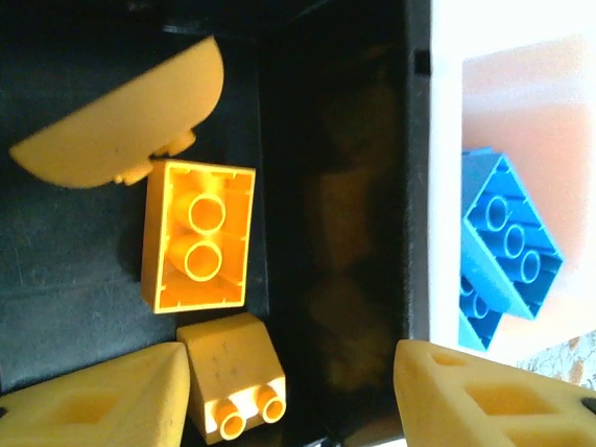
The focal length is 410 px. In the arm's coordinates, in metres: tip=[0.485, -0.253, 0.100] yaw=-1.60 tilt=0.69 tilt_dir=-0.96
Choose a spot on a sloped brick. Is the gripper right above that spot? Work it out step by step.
Sloped brick: pixel (231, 372)
Going straight down, the gripper lands at: (203, 304)
Gap right in the image ~ 0.009 m
Gap up in the image ~ -0.025 m
Image right, in the arm's axes = (cos(yaw), sin(yaw)) = (cos(-1.60), sin(-1.60)) = (-0.029, -1.000)
Image up, in the arm's axes = (-sin(yaw), cos(yaw)) = (1.000, -0.029)
Move = gap right * image right + gap up * image up = 0.009 * (-0.029, -1.000) + (-0.025) * (1.000, -0.029) = (-0.025, -0.008) m
Target = tip + move = (0.485, -0.253) + (-0.025, -0.008) = (0.460, -0.261) m
Length of the move = sqrt((-0.025)**2 + (-0.008)**2) = 0.026 m
Lined up (within 0.02 m)? 0.026 >= 0.02, so no
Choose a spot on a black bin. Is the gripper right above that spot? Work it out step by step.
Black bin: pixel (52, 274)
Going straight down, the gripper lands at: (203, 304)
Gap right in the image ~ -0.043 m
Gap up in the image ~ 0.013 m
Image right, in the arm's axes = (cos(yaw), sin(yaw)) = (cos(-1.60), sin(-1.60)) = (-0.029, -1.000)
Image up, in the arm's axes = (-sin(yaw), cos(yaw)) = (1.000, -0.029)
Move = gap right * image right + gap up * image up = -0.043 * (-0.029, -1.000) + 0.013 * (1.000, -0.029) = (0.014, 0.043) m
Target = tip + move = (0.485, -0.253) + (0.014, 0.043) = (0.499, -0.210) m
Length of the move = sqrt(0.014**2 + 0.043**2) = 0.045 m
Lined up (within 0.02 m)? 0.045 >= 0.02, so no
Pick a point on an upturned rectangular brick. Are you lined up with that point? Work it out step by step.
Upturned rectangular brick: pixel (201, 235)
Going straight down, the gripper lands at: (203, 304)
Gap right in the image ~ 0.000 m
Gap up in the image ~ 0.024 m
Image right, in the arm's axes = (cos(yaw), sin(yaw)) = (cos(-1.60), sin(-1.60)) = (-0.029, -1.000)
Image up, in the arm's axes = (-sin(yaw), cos(yaw)) = (1.000, -0.029)
Move = gap right * image right + gap up * image up = 0.000 * (-0.029, -1.000) + 0.024 * (1.000, -0.029) = (0.024, -0.001) m
Target = tip + move = (0.485, -0.253) + (0.024, -0.001) = (0.509, -0.254) m
Length of the move = sqrt(0.024**2 + (-0.001)**2) = 0.024 m
Lined up (within 0.02 m)? 0.024 >= 0.02, so no
